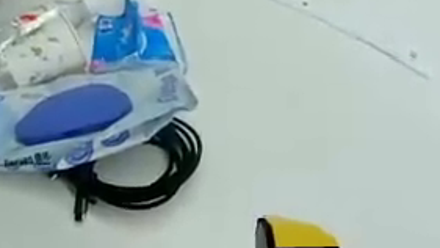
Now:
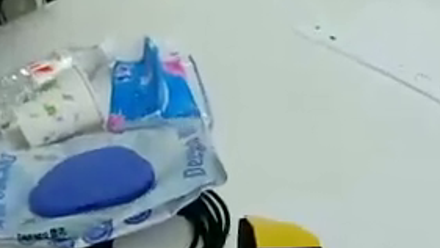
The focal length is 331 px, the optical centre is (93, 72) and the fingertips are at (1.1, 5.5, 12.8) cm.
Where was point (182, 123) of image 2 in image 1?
[158, 64]
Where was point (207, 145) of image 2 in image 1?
[180, 78]
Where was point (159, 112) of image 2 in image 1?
[137, 54]
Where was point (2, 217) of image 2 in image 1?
out of view
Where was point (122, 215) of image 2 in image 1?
[102, 136]
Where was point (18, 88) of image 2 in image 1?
[6, 35]
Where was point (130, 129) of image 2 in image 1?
[111, 71]
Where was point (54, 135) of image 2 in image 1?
[39, 75]
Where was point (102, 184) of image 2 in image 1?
[83, 114]
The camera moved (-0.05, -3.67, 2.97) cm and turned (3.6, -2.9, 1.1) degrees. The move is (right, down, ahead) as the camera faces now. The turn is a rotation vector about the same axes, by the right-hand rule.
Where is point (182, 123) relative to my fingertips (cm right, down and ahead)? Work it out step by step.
Same point in image 1: (158, 64)
Lens distortion: small
Without the rotation = (158, 64) rotated by (-3.6, 2.9, -1.1) degrees = (176, 83)
Disparity in y = 83 − 123 = -40 px
Pixels from centre = 83 − 72 = 11 px
Depth = (focal length × move down − pixels from centre × move ahead) ÷ disparity = (331 × (-3.67) − 11 × 2.97) ÷ (-40) = (-1214.77 − 32.67) ÷ (-40) = -1247.44 ÷ (-40) = 31.2 cm
Right of the camera ≈ 8.7 cm
Down from the camera ≈ 4.9 cm
Offset = (right, down, depth) − fingertips = (8.7, 4.9, 31.2) − (1.1, 5.5, 12.8) = (7.6, -0.6, 18.4) cm
Would closing now pinch that exact spot? no
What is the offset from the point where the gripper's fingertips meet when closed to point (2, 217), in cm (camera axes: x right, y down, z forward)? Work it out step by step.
Same point in image 1: out of view, so can't triangulate
Depth by eye ≈ 26.5 cm
Right of the camera ≈ -8.1 cm
Down from the camera ≈ 12.8 cm
Offset = (right, down, depth) − fingertips = (-8.1, 12.8, 26.5) − (1.1, 5.5, 12.8) = (-9.2, 7.3, 13.7) cm
Would closing now pinch that exact spot? no
